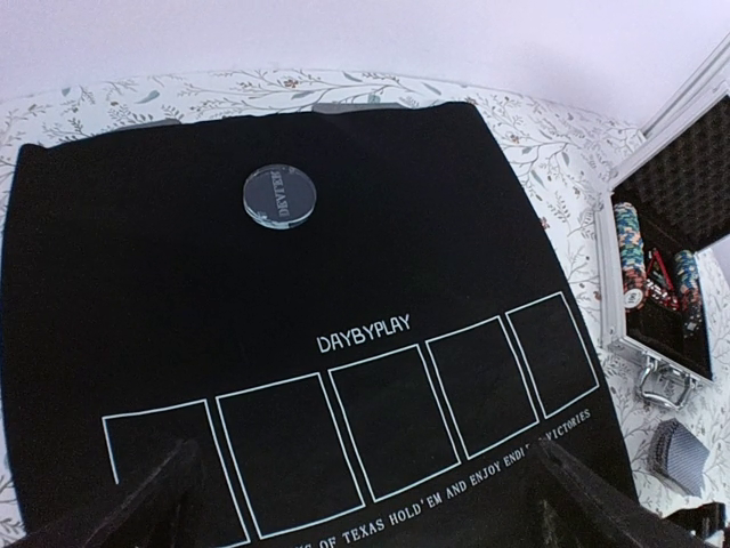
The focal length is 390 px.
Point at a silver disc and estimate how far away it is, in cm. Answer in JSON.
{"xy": [281, 196], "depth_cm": 30.5}
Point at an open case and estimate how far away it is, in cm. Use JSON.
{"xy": [667, 285], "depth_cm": 40.2}
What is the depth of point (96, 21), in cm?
26.0
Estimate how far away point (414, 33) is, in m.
0.395
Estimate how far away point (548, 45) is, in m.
0.439
